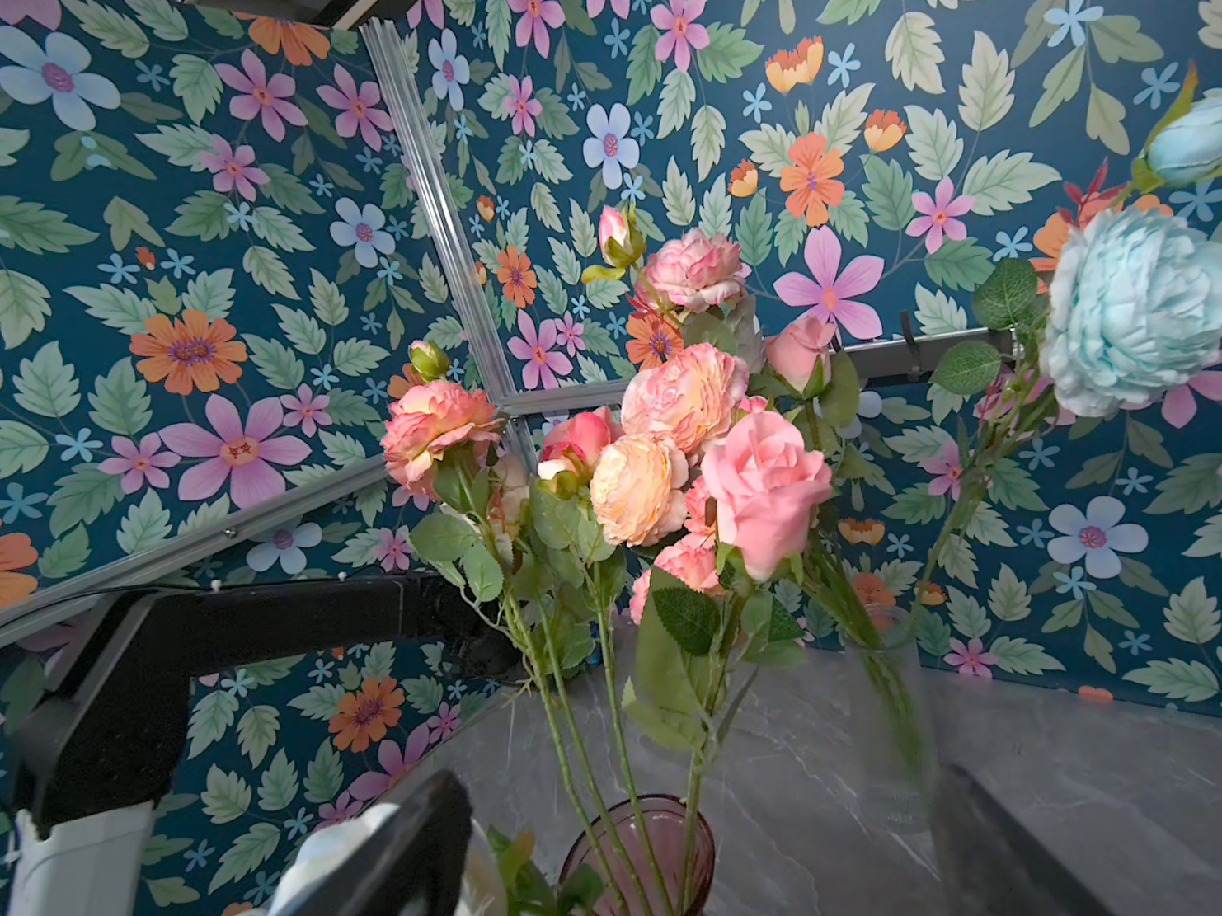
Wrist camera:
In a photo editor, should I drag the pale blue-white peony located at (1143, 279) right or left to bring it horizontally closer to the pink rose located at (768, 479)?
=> left
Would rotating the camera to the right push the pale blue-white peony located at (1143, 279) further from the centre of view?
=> no
